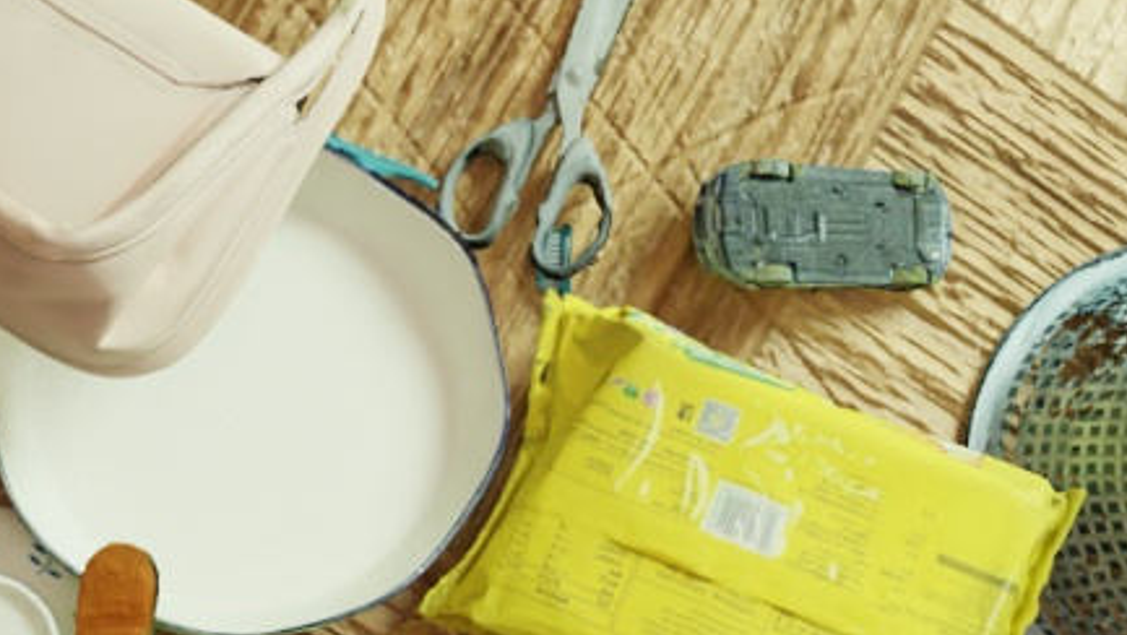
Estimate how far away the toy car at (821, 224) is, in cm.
104.2
